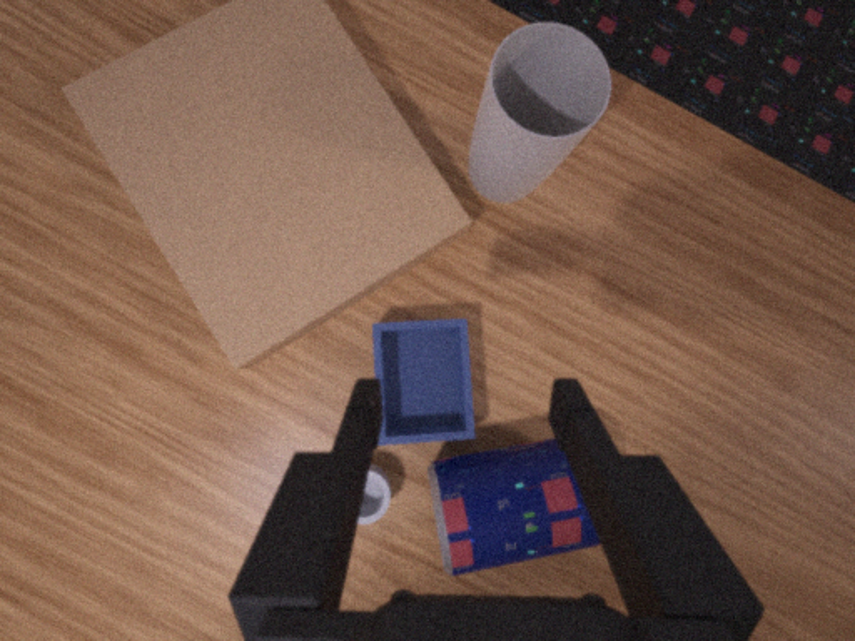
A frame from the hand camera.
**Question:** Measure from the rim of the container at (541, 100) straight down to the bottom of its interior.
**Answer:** 11 cm

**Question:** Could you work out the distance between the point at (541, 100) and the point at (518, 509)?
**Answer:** 29 cm

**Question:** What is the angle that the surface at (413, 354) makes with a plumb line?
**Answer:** 90 degrees

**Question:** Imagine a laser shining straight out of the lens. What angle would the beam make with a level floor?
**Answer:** 84 degrees

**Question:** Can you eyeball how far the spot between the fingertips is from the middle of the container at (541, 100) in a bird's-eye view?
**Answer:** 19 cm

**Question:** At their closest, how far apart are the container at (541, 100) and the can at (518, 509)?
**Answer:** 19 cm

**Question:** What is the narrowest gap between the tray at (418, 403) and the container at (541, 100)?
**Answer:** 11 cm

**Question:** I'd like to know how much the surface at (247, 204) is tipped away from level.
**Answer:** 0 degrees

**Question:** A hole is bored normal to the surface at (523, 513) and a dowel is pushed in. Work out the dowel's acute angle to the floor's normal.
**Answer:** 9 degrees

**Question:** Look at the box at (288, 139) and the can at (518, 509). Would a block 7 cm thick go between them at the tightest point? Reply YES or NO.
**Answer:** YES

